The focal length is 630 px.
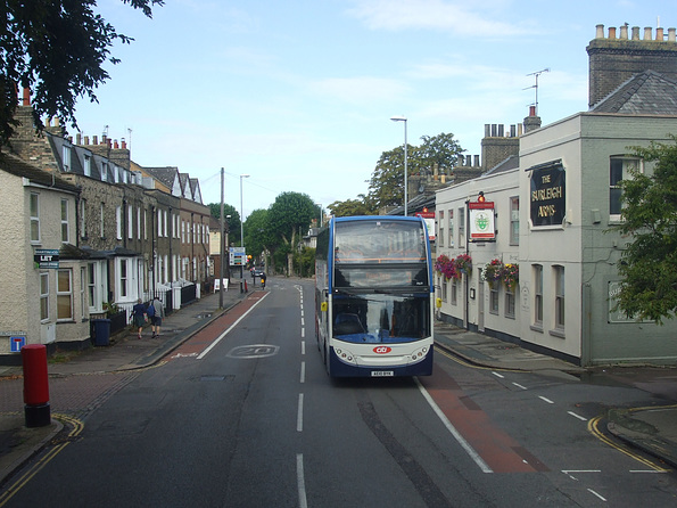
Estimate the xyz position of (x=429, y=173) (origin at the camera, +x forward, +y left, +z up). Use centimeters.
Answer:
(6293, -908, 800)

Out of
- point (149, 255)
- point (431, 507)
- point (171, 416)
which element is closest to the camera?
point (431, 507)

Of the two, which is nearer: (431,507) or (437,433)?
(431,507)

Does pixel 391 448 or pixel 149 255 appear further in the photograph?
pixel 149 255

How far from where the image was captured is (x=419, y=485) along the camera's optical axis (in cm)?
892

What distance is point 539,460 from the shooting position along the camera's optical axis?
10.2m

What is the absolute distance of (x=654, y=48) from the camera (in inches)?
930

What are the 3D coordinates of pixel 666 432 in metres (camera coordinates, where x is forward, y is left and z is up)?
(11.76, -6.14, -3.34)

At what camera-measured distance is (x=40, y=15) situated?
29.8ft

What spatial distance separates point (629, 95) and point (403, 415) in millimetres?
14601

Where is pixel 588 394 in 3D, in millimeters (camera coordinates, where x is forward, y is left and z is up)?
(15695, -6249, -3508)

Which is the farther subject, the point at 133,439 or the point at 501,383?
the point at 501,383

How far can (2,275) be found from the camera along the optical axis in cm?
2013

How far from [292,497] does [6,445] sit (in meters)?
6.08

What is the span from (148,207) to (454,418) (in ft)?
96.3

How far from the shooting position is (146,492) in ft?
28.9

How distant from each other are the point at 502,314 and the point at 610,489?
59.5ft

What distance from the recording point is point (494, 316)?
2760 centimetres

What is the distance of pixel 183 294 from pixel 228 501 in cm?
3858

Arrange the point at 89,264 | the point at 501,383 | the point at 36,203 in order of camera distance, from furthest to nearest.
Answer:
the point at 89,264 → the point at 36,203 → the point at 501,383

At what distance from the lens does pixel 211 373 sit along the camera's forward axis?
19.2 meters

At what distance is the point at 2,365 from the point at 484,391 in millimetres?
14925

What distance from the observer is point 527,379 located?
58.9 feet
